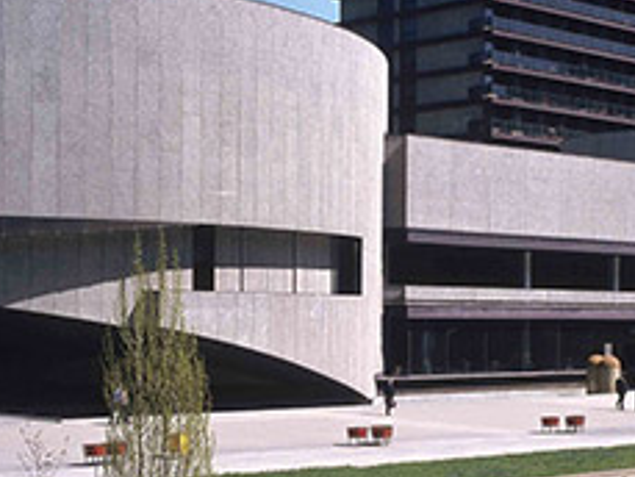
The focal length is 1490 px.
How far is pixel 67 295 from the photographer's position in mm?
50859

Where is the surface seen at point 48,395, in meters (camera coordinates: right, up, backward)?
(-10.13, -5.94, -58.39)

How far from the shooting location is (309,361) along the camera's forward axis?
56386 millimetres

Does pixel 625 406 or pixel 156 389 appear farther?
pixel 625 406

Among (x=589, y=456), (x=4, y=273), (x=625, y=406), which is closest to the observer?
(x=589, y=456)

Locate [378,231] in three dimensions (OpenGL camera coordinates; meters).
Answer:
(2.58, 0.29, -62.82)

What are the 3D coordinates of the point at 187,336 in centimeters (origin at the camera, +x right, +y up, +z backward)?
(-134, -103, -1589)

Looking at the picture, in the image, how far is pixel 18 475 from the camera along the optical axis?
109ft

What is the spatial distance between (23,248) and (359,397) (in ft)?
51.8

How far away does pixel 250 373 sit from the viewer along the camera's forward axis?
5847 centimetres

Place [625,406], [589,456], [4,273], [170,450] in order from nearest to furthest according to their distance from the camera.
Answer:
[170,450]
[589,456]
[4,273]
[625,406]

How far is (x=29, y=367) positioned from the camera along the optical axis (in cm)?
5771

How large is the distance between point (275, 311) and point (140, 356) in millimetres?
39984

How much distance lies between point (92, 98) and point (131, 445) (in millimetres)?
36678

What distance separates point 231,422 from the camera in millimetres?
49743

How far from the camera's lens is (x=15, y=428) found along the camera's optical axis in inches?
1810

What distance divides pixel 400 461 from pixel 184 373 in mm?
21820

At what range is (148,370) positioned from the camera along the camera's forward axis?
15.3m

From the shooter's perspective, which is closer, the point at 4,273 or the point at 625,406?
the point at 4,273

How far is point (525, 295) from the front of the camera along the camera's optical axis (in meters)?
69.9

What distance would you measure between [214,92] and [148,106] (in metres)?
2.62

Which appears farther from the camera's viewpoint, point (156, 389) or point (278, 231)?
point (278, 231)

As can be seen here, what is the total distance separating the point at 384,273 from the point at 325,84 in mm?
13451
